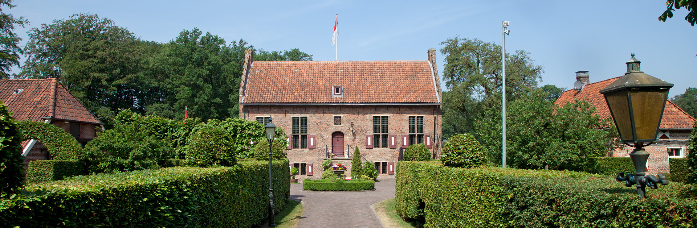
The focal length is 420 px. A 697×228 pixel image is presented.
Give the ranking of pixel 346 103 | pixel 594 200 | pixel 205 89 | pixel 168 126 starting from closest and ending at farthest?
pixel 594 200 < pixel 168 126 < pixel 346 103 < pixel 205 89

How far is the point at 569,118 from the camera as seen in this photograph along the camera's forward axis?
1836 centimetres

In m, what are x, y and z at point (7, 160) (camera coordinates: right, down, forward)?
(-2.95, 0.40, 3.62)

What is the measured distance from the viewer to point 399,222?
13.9 metres

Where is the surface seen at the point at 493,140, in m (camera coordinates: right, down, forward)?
(7.47, 1.35, 21.58)

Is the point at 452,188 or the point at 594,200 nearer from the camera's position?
the point at 594,200

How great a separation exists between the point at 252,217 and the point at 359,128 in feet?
64.9

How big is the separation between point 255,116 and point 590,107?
2107cm

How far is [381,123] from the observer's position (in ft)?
101

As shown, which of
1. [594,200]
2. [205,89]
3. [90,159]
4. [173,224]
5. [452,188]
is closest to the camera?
[594,200]

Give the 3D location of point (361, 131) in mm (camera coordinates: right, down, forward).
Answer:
(976, 1310, 30844)

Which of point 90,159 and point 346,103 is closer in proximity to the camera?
point 90,159

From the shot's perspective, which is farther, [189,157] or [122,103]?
[122,103]

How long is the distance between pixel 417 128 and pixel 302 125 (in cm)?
852

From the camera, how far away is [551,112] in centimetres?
1858

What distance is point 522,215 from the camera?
597cm

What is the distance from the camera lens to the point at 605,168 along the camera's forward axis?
21.0 meters

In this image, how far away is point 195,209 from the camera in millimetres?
6906

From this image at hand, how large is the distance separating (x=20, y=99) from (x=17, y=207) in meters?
22.3

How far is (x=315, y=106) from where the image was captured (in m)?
30.8

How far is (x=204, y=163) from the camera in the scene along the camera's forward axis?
10438 millimetres

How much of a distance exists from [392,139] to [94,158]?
19666mm

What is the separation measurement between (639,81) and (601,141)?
17165mm
